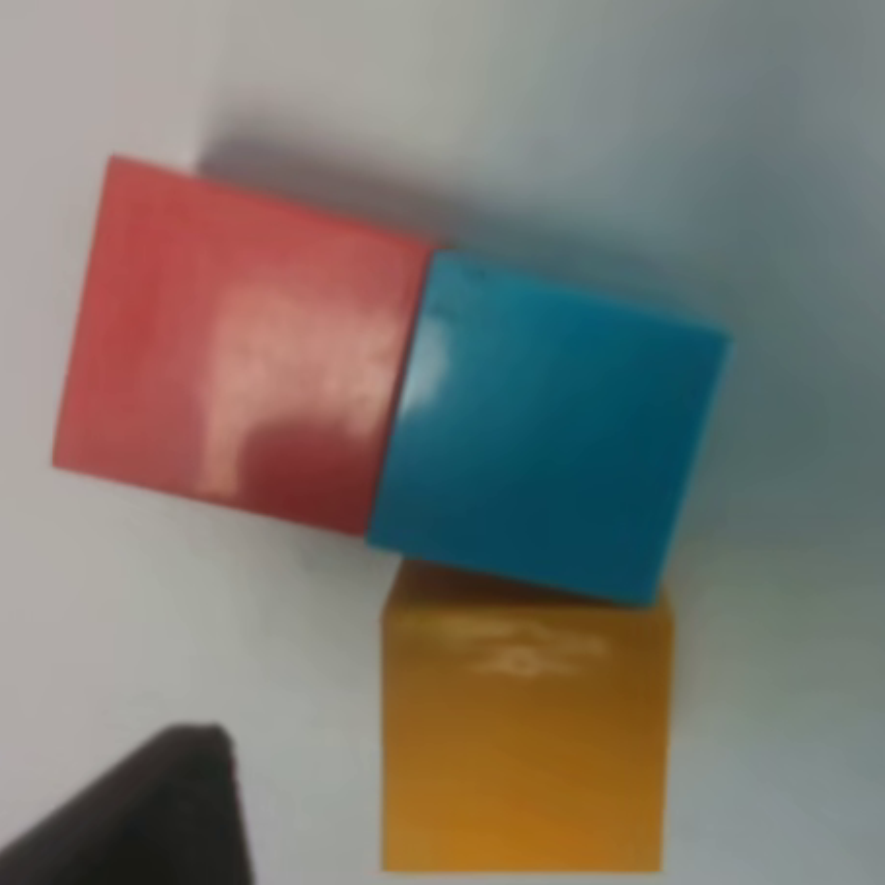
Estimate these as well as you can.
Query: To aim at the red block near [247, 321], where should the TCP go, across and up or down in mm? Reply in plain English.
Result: 47 mm to the left and 33 mm up in the gripper's frame.
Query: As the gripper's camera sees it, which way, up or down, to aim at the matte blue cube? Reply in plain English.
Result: Camera frame says up.
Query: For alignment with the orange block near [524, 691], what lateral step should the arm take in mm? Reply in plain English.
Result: Around 14 mm to the left.
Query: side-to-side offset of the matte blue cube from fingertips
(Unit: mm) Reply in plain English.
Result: 9 mm to the left, approximately.
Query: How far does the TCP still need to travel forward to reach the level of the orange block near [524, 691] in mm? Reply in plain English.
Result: Something like 40 mm.
